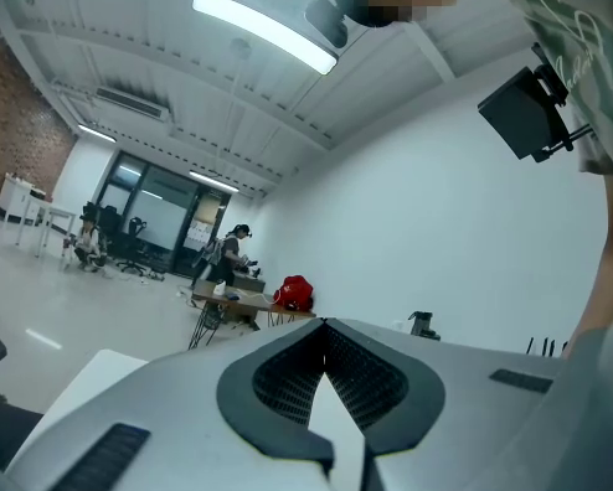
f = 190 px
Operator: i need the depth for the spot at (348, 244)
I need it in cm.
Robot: Approx. 151.4 centimeters
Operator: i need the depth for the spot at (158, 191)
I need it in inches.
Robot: Approx. 141.1 inches
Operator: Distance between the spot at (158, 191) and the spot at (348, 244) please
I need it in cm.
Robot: Approx. 439.7 centimeters
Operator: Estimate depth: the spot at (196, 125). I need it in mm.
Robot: Approx. 2380 millimeters
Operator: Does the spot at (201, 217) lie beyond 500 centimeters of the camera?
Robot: No
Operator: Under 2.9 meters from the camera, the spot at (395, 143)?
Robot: Yes
